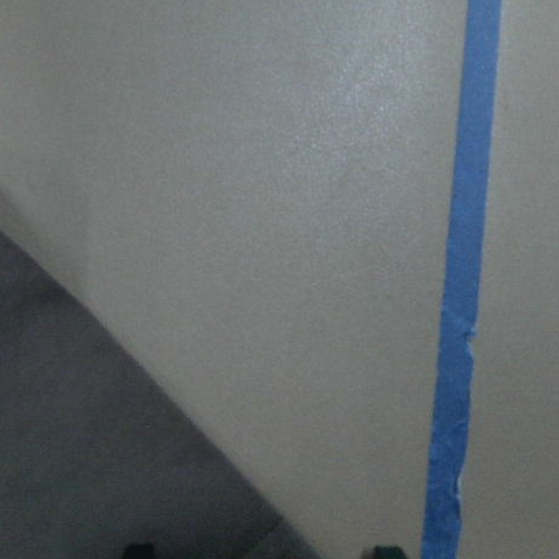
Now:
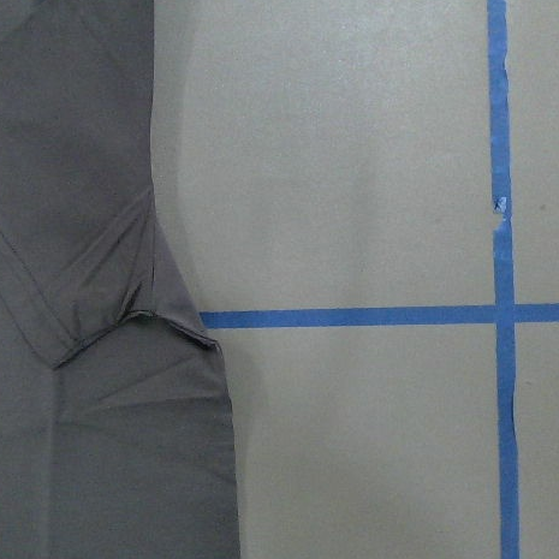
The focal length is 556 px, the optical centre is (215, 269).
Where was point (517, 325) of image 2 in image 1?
out of view
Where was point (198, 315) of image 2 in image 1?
out of view
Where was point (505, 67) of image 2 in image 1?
[462, 496]
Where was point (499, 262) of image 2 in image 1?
out of view
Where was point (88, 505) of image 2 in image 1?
out of view
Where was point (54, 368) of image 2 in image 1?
out of view
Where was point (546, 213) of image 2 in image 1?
out of view
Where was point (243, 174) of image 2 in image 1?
out of view
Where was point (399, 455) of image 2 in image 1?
out of view
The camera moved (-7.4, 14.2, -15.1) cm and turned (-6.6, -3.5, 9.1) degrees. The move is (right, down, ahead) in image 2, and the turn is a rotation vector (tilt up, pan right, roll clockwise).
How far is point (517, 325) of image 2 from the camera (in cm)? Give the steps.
Match in image 1: out of view, so can't triangulate
Estimated depth ≈ 30.1 cm
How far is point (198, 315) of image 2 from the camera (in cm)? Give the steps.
Match in image 1: out of view, so can't triangulate
Estimated depth ≈ 31.5 cm
